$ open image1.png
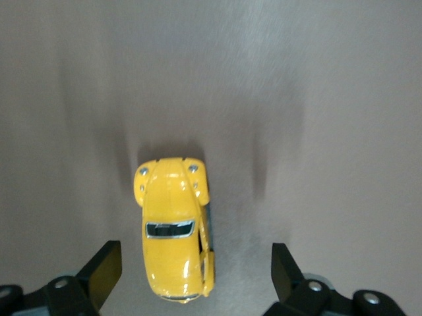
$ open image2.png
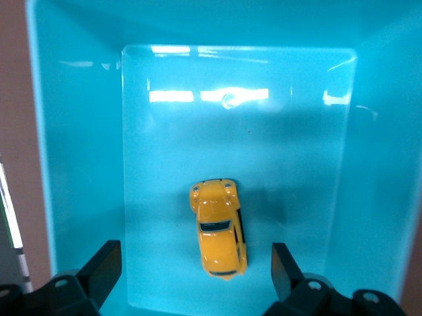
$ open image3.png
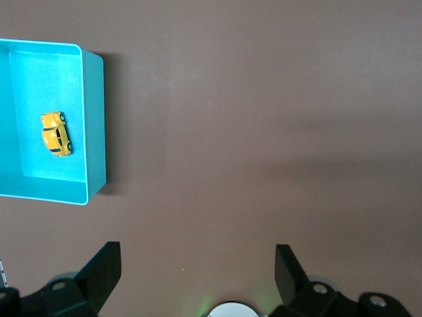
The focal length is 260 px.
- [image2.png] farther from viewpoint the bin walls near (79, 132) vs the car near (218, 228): car
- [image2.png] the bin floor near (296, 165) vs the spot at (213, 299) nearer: bin floor near (296, 165)
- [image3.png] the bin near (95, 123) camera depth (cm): 57
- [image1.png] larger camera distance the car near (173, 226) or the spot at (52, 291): car near (173, 226)
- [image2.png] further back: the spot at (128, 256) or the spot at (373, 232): spot at (128, 256)
